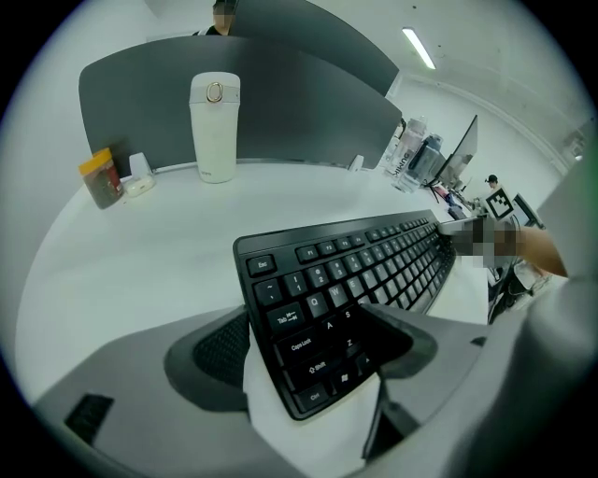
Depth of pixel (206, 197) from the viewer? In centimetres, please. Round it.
20 cm.
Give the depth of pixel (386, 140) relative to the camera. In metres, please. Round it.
0.39 m.
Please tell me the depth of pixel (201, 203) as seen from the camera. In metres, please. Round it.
0.19 m.
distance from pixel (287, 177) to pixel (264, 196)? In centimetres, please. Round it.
9 cm.
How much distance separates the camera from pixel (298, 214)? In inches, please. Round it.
9 in.
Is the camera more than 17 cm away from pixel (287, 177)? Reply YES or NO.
YES.
